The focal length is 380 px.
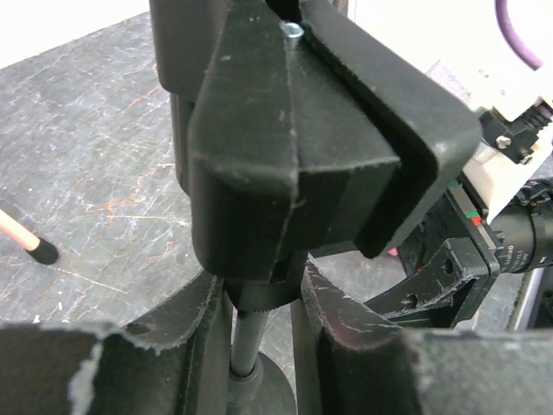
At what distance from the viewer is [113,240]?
1.249ft

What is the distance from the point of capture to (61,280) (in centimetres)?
34.8

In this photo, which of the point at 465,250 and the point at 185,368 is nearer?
the point at 185,368

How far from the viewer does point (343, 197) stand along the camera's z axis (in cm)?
6.2

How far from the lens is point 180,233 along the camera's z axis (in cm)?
39.8

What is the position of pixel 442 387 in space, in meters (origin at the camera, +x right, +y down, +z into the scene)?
(0.014, 0.015, 0.032)

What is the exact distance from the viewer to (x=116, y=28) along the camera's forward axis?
617mm

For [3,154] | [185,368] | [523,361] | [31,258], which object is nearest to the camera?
[523,361]

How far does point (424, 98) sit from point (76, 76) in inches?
22.80

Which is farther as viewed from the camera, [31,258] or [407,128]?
[31,258]

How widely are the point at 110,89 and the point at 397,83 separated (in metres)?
0.540

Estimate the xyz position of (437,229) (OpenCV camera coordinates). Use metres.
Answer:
(0.092, 0.012, 0.218)

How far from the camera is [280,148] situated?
0.052 m

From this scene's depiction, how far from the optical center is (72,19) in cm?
58.4

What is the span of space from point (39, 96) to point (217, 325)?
20.92 inches

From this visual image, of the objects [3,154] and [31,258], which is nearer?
[31,258]

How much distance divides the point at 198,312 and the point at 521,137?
15.7cm

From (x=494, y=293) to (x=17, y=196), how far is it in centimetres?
52.1

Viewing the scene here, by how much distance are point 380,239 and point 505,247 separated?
0.179 meters

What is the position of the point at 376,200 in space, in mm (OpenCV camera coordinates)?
(18, -1, 67)

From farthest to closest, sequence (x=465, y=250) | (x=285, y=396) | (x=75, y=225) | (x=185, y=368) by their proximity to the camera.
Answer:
(x=75, y=225) > (x=285, y=396) > (x=465, y=250) > (x=185, y=368)

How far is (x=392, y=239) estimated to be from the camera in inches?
2.93

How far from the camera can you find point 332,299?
3.63 inches
